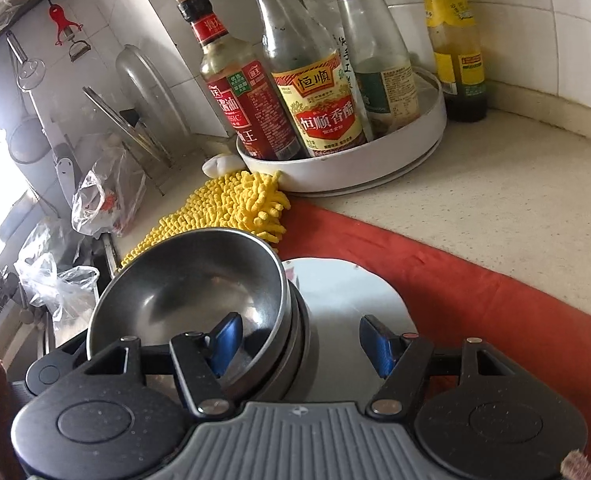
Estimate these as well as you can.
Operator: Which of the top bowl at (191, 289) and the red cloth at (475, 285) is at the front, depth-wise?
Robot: top bowl
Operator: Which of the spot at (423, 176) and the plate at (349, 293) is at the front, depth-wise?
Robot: plate at (349, 293)
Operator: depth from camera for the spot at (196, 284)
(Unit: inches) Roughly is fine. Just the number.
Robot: 6
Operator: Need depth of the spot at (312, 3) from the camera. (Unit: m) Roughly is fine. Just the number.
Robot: 0.28
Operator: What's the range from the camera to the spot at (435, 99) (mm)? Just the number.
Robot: 285
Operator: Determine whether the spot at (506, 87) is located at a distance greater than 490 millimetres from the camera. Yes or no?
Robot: no
